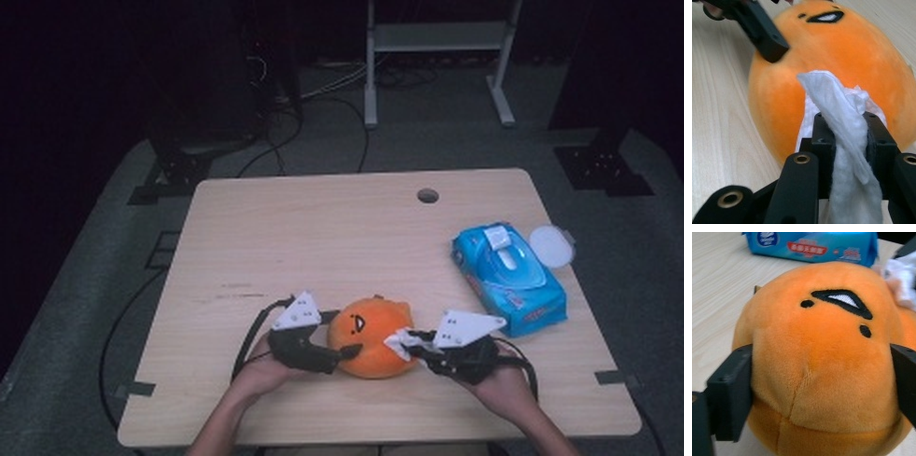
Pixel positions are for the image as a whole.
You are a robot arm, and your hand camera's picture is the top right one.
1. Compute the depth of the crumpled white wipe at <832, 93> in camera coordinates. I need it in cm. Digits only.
8.8
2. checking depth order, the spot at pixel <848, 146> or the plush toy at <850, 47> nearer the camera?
spot at pixel <848, 146>
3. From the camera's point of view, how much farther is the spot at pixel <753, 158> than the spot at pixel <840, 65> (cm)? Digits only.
6.1
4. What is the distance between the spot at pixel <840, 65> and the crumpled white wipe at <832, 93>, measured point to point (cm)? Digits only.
3.2
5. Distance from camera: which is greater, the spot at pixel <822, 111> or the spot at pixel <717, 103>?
spot at pixel <717, 103>
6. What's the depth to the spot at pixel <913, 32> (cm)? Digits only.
32.8
